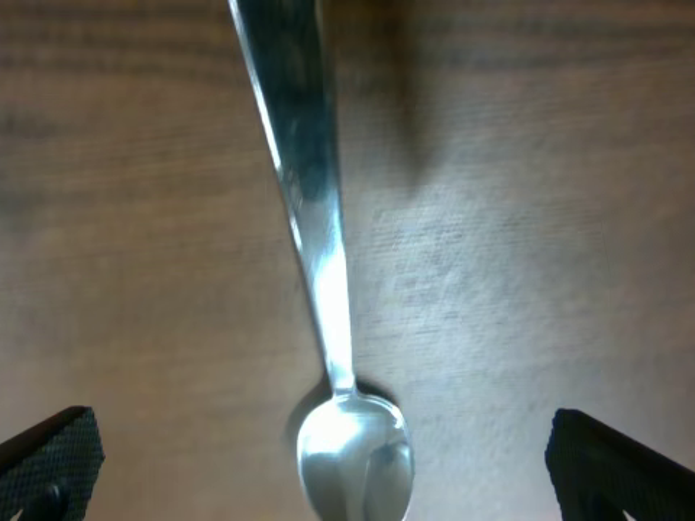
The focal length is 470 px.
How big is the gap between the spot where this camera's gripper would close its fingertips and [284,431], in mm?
81

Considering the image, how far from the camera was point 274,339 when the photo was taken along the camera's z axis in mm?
140

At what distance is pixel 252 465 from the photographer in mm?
179

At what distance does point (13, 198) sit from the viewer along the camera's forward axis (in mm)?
102

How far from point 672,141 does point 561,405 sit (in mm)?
105

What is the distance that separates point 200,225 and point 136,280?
2.5cm

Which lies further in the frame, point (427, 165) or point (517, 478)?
point (517, 478)

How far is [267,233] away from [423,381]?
0.080m

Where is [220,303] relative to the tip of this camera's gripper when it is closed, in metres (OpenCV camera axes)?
(-0.029, -0.023, 0.034)

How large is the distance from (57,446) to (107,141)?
0.061 meters

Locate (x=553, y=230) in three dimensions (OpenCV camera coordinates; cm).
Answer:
(5.5, -0.8, 13.0)

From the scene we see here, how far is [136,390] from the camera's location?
14.6 centimetres

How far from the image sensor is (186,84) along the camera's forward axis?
0.094m

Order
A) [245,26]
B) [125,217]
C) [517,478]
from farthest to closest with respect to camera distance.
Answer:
[517,478] > [125,217] > [245,26]

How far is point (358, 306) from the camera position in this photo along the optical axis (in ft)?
0.449

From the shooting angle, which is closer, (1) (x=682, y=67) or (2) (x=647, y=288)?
(1) (x=682, y=67)

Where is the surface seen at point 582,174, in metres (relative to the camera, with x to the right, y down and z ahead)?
(0.058, -0.021, 0.120)

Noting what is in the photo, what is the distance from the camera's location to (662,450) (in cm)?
21.2

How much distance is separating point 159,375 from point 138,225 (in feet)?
0.182

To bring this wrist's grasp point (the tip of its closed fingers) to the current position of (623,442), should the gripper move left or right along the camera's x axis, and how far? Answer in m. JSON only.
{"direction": "right", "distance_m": 0.050}

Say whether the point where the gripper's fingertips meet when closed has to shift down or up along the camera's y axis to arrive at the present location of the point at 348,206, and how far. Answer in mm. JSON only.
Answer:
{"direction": "up", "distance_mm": 48}

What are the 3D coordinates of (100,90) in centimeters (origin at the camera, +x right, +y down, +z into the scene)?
(-5.0, -3.5, 9.2)

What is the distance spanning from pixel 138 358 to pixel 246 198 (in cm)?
6.4

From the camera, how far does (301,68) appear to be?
9.4 cm

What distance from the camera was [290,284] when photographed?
129 millimetres

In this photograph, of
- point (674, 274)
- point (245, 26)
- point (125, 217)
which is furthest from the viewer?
point (674, 274)

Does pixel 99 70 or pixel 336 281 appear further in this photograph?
pixel 336 281
